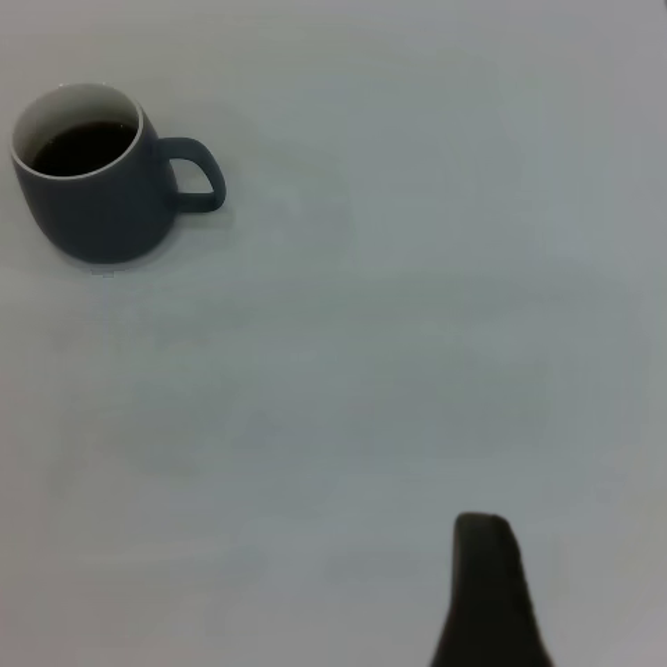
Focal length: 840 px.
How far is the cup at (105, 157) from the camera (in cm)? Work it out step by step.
True span ≈ 11.9 cm
Opposite edges: (60, 86), (159, 244)
Span in the image = √((159 − 60)² + (244 − 86)²) = 186 px
Depth = focal length × true span / span in the image = 840 × 11.9 / 186 = 53.7 cm
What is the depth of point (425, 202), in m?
0.597
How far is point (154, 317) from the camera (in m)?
0.552
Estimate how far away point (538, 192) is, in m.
0.601
